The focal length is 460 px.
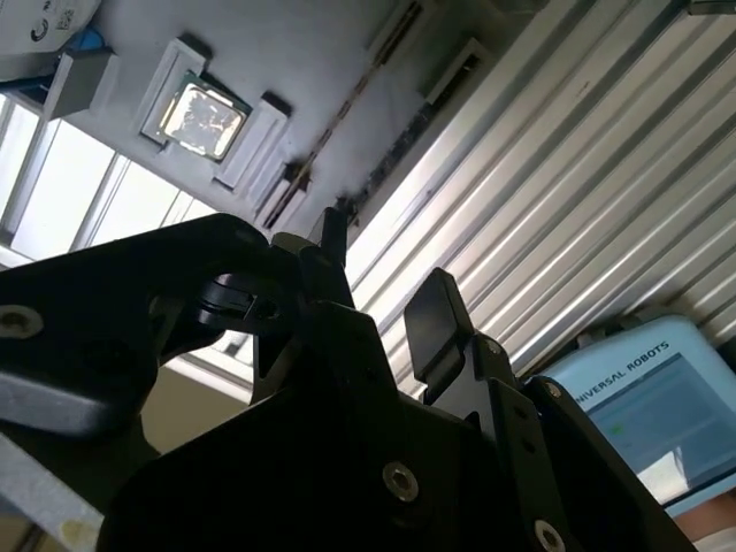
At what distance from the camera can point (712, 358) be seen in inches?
12.56

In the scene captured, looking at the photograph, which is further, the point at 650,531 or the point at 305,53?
the point at 305,53

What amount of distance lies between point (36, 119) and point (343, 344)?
259 millimetres

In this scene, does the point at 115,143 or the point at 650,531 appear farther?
the point at 115,143

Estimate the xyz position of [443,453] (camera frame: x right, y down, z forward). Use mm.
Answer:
(13, 31, 79)

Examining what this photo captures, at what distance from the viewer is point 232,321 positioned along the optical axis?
0.324ft

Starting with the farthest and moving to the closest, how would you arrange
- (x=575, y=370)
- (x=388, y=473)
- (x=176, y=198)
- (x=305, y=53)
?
(x=575, y=370), (x=176, y=198), (x=305, y=53), (x=388, y=473)

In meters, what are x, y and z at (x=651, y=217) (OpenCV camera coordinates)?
(0.187, -0.038, 0.297)

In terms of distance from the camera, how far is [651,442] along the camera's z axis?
363 millimetres

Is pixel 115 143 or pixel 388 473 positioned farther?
pixel 115 143

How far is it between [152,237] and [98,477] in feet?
0.16

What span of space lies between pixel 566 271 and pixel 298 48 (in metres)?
0.22

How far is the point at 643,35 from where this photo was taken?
242 mm

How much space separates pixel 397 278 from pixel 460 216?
0.06 metres

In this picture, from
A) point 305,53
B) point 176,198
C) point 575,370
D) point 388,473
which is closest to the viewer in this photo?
point 388,473

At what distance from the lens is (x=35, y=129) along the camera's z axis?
249 millimetres

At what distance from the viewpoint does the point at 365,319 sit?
0.321 ft

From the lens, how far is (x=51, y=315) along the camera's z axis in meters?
0.07

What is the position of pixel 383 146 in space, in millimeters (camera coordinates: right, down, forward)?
(9, -72, 256)

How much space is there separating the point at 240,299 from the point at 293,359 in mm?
18

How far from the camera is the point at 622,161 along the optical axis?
0.28 meters

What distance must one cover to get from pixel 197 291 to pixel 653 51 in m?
0.28

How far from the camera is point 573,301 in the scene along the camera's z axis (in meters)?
0.33
